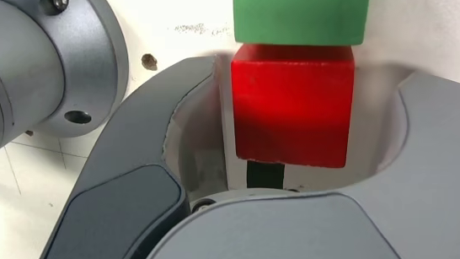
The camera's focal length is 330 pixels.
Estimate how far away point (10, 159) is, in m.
0.238
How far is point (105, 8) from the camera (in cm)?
15.7
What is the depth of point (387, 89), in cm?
14.0
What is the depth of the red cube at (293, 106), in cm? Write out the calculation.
True size ≈ 3.9 cm
Endpoints: (232, 105), (350, 107)
Size in the image = √((350 - 232)² + (107 - 105)²) = 118 px
Distance = focal length × true size / size in the image = 330 × 3.9 / 118 = 10.9 cm
